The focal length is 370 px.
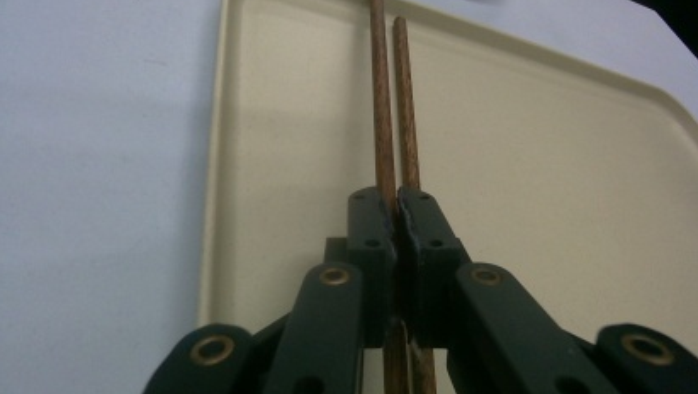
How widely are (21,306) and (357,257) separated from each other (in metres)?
0.082

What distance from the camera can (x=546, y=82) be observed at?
0.255m

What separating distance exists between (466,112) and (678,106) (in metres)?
0.250

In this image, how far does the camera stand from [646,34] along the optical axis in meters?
0.447

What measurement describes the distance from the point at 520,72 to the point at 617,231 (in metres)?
0.118

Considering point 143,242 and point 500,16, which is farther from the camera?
point 500,16

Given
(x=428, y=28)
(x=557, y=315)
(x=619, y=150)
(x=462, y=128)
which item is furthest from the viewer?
(x=619, y=150)

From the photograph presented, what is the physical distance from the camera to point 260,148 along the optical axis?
130mm

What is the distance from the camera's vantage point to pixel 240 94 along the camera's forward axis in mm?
139

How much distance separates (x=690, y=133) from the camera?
0.306 metres

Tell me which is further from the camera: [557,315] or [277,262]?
[557,315]

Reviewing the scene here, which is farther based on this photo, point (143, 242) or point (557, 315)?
point (557, 315)

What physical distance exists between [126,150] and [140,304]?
0.164ft

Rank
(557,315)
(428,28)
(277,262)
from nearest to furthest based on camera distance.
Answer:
(277,262), (557,315), (428,28)

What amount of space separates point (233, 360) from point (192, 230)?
0.225 feet

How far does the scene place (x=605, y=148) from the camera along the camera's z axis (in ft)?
0.791

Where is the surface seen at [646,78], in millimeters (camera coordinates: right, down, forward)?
(295, -117, 359)

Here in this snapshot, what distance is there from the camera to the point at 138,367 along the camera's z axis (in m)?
0.091

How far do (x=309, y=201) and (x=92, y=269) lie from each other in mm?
65

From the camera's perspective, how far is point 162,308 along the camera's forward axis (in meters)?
0.099

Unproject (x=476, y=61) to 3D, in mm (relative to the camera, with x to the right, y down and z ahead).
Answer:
(80, -85, 229)

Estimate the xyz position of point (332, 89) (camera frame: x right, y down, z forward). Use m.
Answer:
(-0.008, -0.048, 0.162)

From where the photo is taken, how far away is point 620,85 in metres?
0.294
